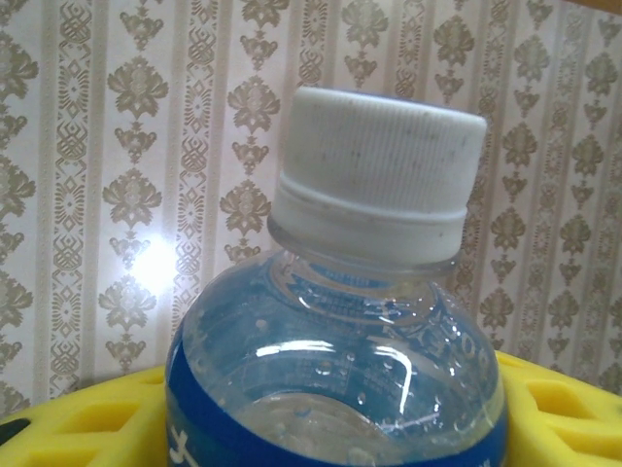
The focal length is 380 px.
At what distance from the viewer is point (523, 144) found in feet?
1.979

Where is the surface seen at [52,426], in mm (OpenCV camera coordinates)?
(-46, 34, 66)

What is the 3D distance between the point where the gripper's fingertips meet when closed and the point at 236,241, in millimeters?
431

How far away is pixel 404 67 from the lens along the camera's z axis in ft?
1.771

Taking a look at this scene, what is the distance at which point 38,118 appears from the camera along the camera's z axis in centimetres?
43.6

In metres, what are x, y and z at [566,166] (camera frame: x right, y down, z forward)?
(0.423, -0.113, 0.629)

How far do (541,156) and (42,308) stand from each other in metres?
0.757

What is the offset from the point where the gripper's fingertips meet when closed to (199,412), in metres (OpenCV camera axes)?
(-0.019, -0.008, -0.038)

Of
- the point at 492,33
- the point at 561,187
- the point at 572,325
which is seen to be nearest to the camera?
the point at 492,33

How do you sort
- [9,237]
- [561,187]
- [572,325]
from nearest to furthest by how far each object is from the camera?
[9,237] < [561,187] < [572,325]

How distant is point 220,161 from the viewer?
493mm

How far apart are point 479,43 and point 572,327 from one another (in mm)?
514

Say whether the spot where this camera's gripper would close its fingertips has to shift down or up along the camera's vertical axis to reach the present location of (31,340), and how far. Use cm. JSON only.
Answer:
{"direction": "down", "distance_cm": 9.6}

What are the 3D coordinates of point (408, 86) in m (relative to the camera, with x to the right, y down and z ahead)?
(0.136, -0.214, 0.544)

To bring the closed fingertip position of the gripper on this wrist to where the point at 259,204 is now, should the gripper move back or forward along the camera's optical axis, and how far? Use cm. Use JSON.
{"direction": "forward", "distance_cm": 41.9}

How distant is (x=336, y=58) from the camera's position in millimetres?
514

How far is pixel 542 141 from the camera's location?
612 mm

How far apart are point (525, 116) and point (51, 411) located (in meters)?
0.691

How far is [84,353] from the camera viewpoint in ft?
1.572

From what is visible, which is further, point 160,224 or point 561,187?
point 561,187

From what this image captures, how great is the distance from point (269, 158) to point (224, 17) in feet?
0.596

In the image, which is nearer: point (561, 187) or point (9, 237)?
point (9, 237)

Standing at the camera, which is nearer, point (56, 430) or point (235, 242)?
point (56, 430)

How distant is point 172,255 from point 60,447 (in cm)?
45.8

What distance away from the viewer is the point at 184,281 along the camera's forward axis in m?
0.500

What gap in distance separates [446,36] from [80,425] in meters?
0.626

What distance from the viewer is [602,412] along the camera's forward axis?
67 mm
